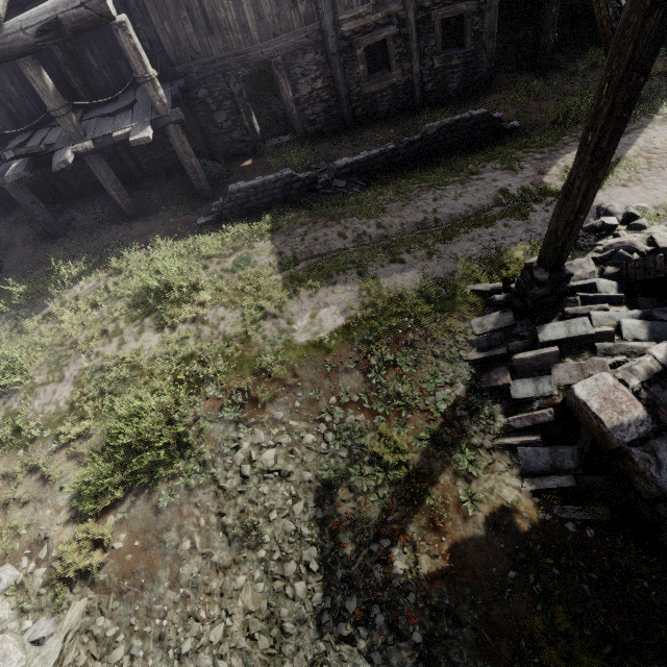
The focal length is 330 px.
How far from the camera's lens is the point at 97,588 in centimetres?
481

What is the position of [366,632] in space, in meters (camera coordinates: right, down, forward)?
(0.41, 3.71, 4.14)

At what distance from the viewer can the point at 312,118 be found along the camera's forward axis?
11.2m

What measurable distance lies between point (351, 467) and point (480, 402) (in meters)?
2.38

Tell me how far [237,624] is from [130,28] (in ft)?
37.3

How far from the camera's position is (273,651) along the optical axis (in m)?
4.17

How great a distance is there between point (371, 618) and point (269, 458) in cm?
254

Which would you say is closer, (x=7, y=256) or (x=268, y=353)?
(x=268, y=353)

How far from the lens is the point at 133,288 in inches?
326

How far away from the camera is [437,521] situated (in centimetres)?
468

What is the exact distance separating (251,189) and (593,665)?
418 inches

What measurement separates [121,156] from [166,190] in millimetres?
1997

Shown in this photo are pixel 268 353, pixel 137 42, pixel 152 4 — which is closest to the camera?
pixel 268 353

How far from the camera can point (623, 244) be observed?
6445 millimetres

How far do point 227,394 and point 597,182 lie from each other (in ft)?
21.0

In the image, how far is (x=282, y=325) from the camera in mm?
6973

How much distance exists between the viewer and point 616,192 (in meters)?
7.61

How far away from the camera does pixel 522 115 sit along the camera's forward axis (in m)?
10.3

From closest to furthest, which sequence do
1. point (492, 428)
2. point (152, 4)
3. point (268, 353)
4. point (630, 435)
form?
point (630, 435), point (492, 428), point (268, 353), point (152, 4)

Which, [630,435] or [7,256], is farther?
[7,256]

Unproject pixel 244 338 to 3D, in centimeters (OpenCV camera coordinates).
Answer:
(-185, 10, 694)

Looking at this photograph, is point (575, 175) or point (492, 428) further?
point (492, 428)

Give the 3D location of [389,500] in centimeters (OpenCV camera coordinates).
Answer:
(81, 244, 487)
